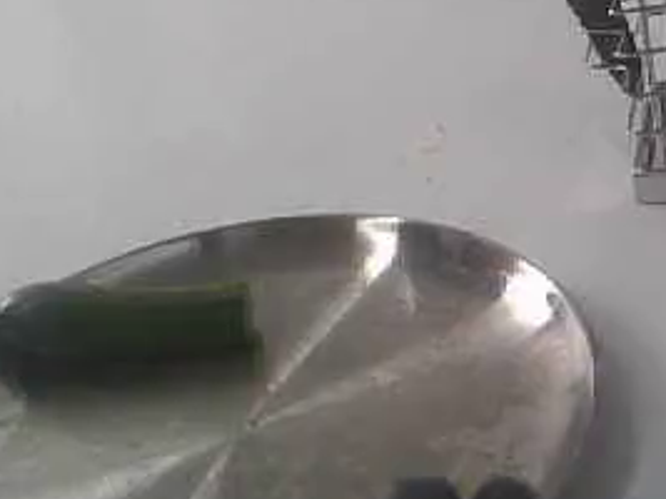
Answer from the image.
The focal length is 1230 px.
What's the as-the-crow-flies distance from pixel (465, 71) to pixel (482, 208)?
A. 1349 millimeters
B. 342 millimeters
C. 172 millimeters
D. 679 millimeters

C. 172 millimeters

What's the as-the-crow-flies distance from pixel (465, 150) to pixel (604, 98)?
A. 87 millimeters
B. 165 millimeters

A. 87 millimeters

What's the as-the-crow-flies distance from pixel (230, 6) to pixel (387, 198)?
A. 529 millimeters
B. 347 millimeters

B. 347 millimeters

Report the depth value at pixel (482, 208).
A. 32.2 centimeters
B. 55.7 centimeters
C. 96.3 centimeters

B. 55.7 centimeters

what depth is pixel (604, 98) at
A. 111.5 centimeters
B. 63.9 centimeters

B. 63.9 centimeters

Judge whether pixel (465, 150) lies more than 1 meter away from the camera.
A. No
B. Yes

A. No

